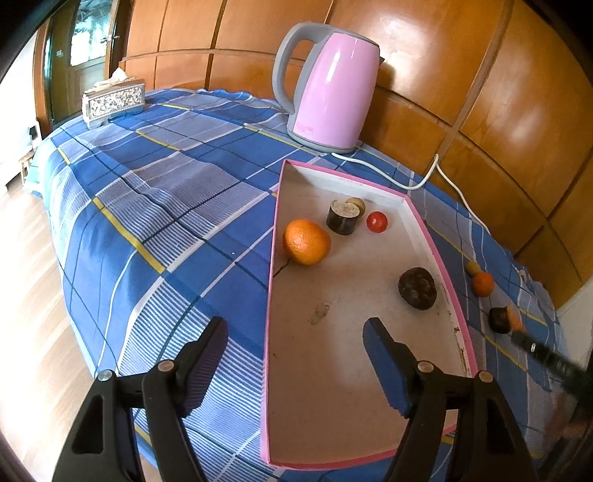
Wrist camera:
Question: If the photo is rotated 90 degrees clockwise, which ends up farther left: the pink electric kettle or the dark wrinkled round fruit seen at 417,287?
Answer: the dark wrinkled round fruit

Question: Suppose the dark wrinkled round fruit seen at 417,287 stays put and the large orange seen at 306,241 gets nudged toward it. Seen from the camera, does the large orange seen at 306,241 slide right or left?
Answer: right

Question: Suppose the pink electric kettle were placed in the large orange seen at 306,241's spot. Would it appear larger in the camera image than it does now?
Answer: yes

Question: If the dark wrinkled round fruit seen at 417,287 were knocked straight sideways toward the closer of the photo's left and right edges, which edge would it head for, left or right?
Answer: right

